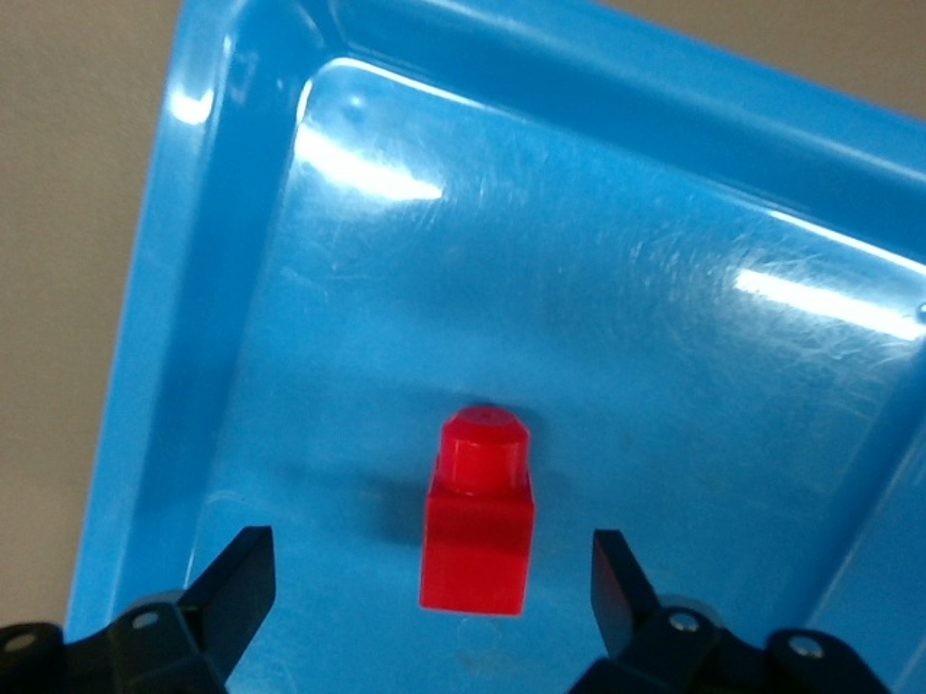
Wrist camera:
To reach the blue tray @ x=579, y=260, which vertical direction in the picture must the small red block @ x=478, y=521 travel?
up
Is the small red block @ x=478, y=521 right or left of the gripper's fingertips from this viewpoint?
right
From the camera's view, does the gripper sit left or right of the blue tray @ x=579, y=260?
left
